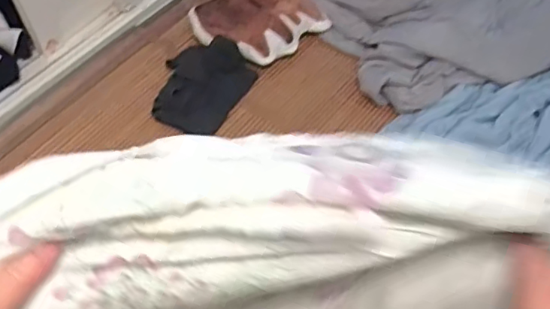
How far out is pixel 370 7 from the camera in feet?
4.129

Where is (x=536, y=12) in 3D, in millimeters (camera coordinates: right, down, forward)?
(540, -296, 1233)

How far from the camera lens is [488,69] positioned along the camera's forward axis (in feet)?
3.869

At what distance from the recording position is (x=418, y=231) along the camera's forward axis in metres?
0.341

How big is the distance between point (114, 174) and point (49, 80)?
948 mm

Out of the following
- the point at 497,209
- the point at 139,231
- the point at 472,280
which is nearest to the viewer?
the point at 139,231

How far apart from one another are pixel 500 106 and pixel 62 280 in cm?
101.3

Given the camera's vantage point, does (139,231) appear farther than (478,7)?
No

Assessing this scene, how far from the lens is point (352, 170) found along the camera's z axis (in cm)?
31.1

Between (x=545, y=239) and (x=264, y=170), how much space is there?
0.185 m

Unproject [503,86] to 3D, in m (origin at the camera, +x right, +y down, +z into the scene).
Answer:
(0.449, -0.135, 1.169)

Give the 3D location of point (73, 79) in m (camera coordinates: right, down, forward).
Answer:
(-0.415, -0.154, 1.153)

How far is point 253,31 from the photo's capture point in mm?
1196

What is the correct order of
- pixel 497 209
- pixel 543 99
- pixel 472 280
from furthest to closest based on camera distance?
pixel 543 99, pixel 472 280, pixel 497 209

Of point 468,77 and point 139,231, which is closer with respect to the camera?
point 139,231

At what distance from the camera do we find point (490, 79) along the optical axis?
1.176 metres

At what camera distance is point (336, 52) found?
4.049 ft

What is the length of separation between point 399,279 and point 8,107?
0.923 metres

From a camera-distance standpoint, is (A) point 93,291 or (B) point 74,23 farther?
(B) point 74,23

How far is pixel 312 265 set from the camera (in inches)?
12.95

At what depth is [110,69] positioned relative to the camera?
1.181 meters

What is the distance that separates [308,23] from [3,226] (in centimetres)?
103.9

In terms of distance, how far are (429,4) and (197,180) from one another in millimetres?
1059
